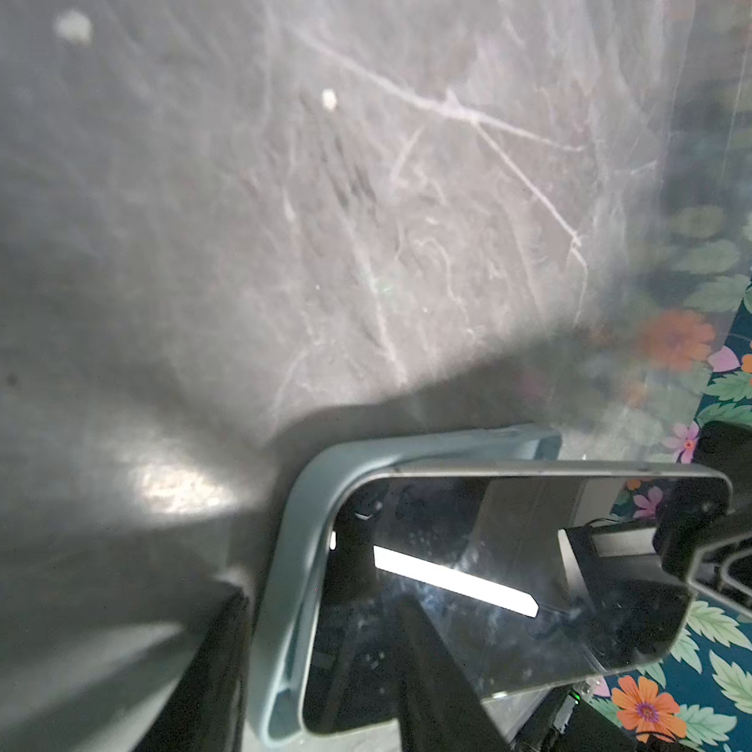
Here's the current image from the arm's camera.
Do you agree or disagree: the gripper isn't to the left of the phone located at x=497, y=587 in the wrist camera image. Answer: Disagree.
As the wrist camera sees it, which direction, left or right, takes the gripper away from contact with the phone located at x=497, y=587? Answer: Left.
